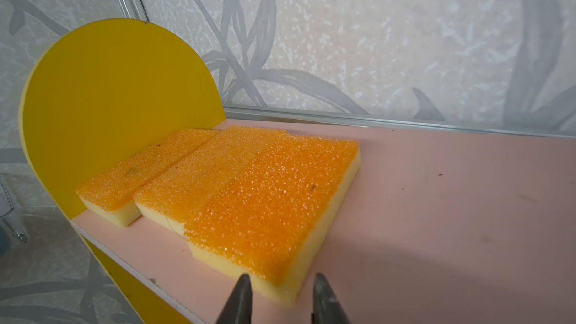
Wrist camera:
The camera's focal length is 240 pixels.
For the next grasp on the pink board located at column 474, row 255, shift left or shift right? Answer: Easy: right.
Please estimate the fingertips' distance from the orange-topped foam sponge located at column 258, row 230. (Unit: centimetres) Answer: 3.2 cm.
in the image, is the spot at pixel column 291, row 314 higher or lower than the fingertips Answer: In the image, the spot at pixel column 291, row 314 appears lower than the fingertips.
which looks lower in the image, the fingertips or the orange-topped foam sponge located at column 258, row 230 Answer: In the image, the fingertips appear lower than the orange-topped foam sponge located at column 258, row 230.
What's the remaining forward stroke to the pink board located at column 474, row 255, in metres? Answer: Approx. 0.016 m.
